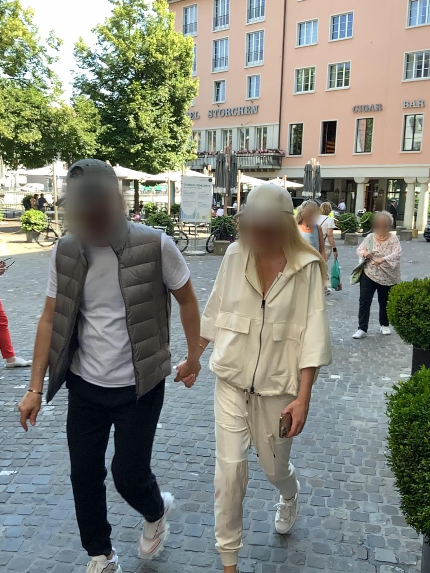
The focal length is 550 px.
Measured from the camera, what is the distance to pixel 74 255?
205cm

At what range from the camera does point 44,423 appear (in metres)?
4.01

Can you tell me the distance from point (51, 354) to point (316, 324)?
3.37ft

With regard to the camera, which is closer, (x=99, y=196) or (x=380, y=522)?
(x=99, y=196)

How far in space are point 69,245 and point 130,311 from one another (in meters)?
0.36

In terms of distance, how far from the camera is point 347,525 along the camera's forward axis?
2729 millimetres

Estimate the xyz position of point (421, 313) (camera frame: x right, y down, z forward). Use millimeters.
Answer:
(1459, 194, 3835)

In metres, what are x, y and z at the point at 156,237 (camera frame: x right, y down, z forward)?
(-0.22, -0.18, 2.02)

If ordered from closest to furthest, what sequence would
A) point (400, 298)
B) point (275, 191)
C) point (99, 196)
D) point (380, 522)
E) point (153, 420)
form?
point (99, 196)
point (275, 191)
point (153, 420)
point (380, 522)
point (400, 298)

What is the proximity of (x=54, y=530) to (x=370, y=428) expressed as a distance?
226 cm

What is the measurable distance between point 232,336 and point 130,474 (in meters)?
0.67

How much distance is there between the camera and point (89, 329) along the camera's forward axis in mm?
2088

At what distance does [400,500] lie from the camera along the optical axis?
5.27ft

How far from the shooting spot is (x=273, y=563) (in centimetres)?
244

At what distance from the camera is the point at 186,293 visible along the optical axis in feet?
7.02

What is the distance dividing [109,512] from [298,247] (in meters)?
1.69

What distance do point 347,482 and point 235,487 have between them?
125 cm

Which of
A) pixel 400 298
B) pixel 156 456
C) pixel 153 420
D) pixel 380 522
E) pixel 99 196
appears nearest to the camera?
pixel 99 196

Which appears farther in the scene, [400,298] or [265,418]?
[400,298]

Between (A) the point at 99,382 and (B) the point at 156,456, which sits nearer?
(A) the point at 99,382

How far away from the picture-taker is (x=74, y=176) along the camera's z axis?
1.82 meters

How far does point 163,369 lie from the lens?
2.11 metres

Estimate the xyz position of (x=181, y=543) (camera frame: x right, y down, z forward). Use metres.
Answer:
(-0.16, 1.20, 2.57)
